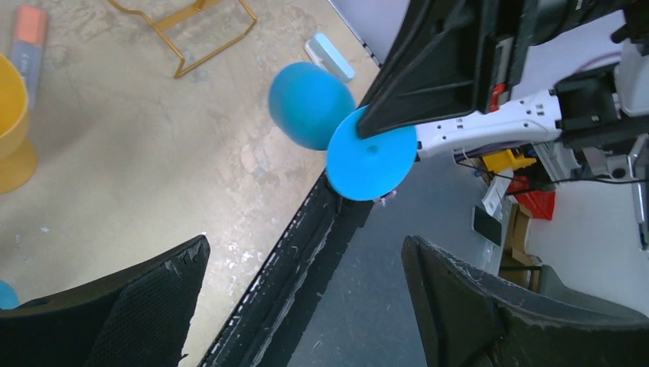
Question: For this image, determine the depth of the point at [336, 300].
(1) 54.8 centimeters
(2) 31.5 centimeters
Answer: (1)

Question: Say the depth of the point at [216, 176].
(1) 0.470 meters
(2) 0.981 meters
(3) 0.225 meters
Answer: (1)

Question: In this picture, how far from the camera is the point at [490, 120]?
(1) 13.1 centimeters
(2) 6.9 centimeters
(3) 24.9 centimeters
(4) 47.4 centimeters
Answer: (4)

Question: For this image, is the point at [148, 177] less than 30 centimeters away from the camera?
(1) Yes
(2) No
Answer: (2)

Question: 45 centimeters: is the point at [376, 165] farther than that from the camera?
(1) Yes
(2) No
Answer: (2)

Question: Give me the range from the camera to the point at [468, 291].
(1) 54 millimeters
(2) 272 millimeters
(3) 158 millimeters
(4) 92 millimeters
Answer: (4)

